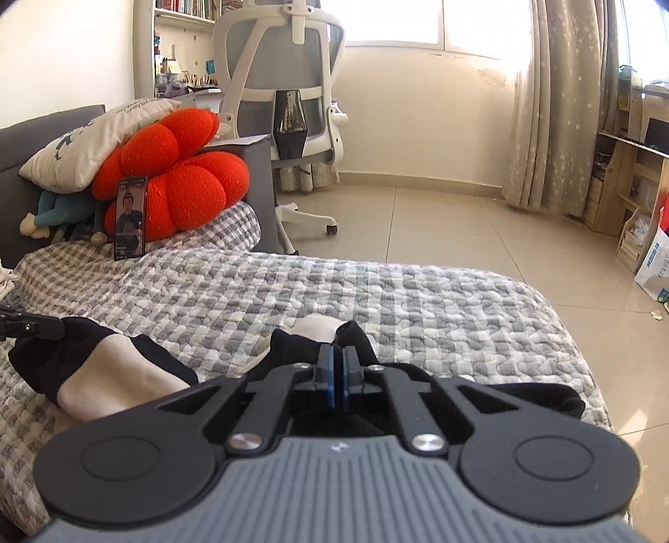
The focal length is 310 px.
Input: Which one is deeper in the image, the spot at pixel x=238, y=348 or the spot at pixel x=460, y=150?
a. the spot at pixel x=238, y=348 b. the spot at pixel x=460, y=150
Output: b
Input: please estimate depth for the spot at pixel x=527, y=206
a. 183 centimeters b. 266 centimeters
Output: a
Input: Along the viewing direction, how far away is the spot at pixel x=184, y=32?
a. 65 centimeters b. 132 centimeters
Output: b
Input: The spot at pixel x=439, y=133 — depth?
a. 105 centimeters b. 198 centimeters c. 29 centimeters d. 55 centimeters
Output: b
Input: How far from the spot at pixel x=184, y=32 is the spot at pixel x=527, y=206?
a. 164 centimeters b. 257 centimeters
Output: b
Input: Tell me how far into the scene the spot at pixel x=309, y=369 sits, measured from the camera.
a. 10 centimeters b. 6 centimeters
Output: a
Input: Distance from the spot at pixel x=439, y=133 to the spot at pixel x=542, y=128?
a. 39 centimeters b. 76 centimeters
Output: b
